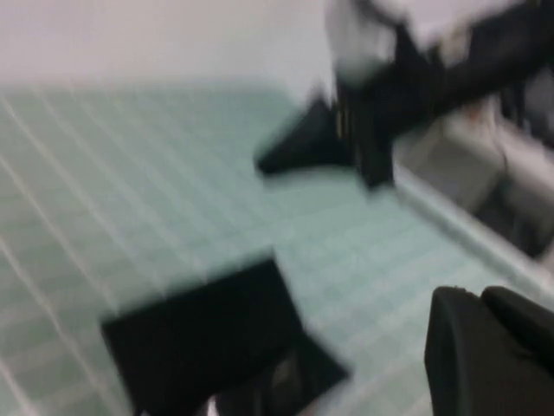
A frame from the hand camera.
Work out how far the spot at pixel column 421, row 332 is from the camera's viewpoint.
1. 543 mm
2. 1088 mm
1
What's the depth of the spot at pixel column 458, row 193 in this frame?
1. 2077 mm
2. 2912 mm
1
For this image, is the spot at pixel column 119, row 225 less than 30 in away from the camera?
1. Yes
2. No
1
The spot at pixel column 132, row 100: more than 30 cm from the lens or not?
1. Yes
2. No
1
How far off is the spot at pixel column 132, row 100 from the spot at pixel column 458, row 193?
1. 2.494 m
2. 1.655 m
2
